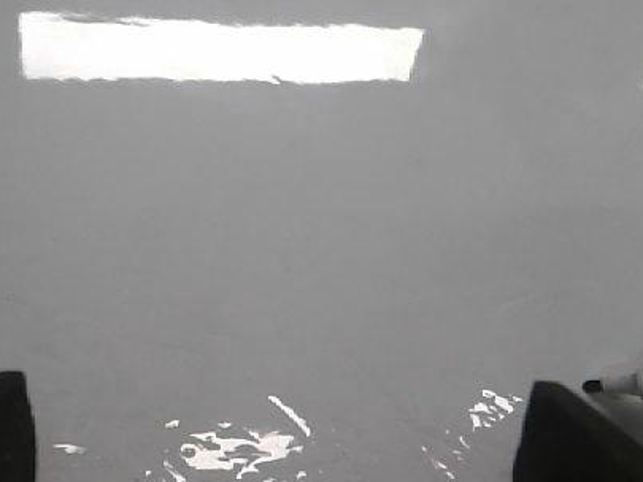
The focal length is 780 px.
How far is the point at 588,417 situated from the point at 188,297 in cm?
19.9

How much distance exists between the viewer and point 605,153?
14.37 inches

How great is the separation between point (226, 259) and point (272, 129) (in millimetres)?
56

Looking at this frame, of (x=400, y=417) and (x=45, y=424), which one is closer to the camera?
(x=45, y=424)

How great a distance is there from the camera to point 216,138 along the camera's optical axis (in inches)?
11.76

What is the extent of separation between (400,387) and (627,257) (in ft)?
0.42

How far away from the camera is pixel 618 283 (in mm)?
355

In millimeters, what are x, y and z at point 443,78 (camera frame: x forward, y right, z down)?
(341, 53, -71)

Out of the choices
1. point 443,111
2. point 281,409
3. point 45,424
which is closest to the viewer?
point 45,424

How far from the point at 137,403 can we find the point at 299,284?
7.4cm

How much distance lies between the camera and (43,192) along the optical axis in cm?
27.1

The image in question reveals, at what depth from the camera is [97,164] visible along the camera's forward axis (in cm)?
28.0

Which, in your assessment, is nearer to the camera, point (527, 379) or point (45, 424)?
point (45, 424)

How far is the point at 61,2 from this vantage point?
0.28 metres

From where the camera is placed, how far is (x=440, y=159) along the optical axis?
334 millimetres

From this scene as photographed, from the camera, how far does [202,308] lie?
0.934ft

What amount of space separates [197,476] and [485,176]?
171 mm

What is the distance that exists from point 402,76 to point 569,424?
9.81 inches

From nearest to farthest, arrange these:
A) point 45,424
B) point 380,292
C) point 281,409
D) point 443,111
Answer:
point 45,424 → point 281,409 → point 380,292 → point 443,111

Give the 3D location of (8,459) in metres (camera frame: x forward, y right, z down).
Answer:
(0.098, -0.039, 0.027)

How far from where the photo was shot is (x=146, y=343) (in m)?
0.28

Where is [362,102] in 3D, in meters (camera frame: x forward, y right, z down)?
(0.325, 0.017, -0.058)
